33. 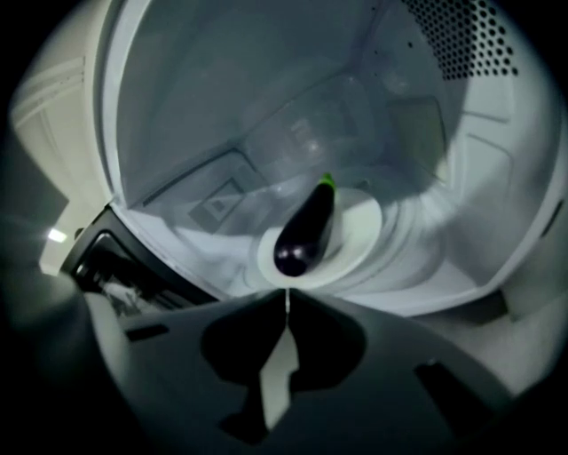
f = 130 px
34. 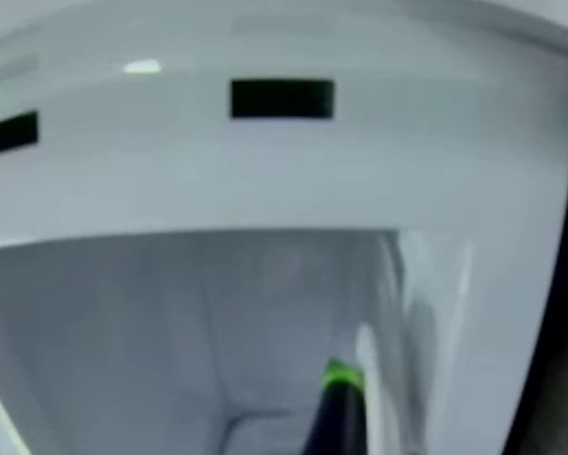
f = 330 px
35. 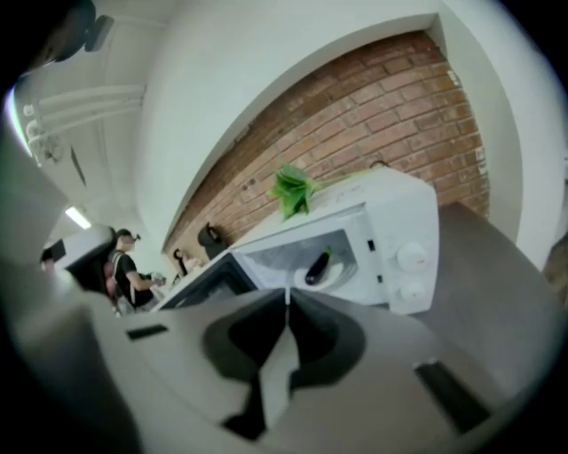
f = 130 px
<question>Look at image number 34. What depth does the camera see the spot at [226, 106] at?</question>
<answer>Close to 3 in.</answer>
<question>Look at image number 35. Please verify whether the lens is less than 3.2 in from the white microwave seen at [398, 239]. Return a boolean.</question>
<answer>False</answer>
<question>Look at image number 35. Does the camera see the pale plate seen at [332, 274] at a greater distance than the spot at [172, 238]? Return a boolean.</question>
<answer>False</answer>
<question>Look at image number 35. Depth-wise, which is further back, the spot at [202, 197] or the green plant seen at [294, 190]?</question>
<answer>The spot at [202, 197], I'd say.</answer>
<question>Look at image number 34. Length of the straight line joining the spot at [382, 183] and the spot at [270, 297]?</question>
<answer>I get 12 in.</answer>
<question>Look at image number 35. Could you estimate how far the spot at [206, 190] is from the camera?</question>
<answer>The depth is 36 in.</answer>
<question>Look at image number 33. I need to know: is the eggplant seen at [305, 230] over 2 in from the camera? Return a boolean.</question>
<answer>True</answer>
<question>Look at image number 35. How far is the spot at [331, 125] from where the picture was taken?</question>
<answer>About 17 in.</answer>
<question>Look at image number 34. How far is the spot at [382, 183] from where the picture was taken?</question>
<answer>Roughly 3 in.</answer>
